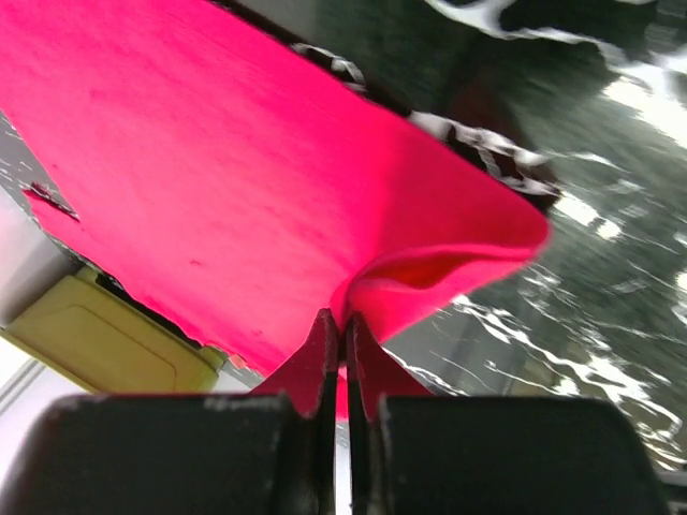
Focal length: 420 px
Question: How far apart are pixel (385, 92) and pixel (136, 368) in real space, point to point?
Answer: Best guess: 0.748m.

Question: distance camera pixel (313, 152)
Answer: It's 0.178m away.

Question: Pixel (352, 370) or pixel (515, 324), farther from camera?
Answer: Pixel (515, 324), by depth.

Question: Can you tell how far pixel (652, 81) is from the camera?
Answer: It's about 0.097m away.

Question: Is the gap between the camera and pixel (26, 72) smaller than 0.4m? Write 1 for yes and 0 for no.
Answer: 1

